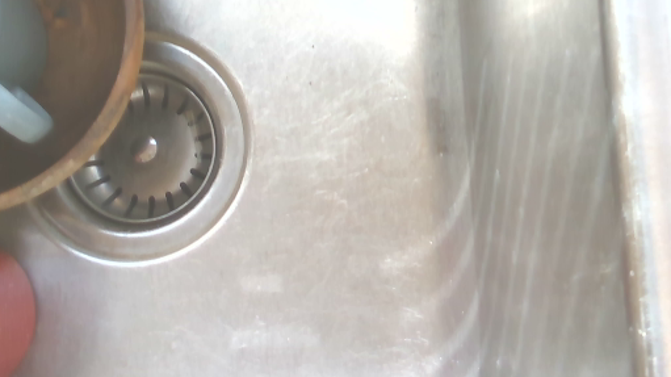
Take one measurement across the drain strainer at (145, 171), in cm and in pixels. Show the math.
Actual size ≈ 7.3 cm
Opposite edges: (114, 217), (197, 98)
Size in pixels = √((197 - 114)² + (217 - 98)²) = 145 px
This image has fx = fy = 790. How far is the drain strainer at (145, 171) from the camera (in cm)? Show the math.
Distance from the camera = focal length × actual size / size in pixels = 790 × 7.3 / 145 = 39.8 cm
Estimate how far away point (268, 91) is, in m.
0.392
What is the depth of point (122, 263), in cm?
39.0
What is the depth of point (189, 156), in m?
0.401
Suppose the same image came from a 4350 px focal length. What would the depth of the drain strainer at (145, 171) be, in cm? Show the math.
Distance from the camera = focal length × actual size / size in pixels = 4350 × 7.3 / 145 = 219.0 cm
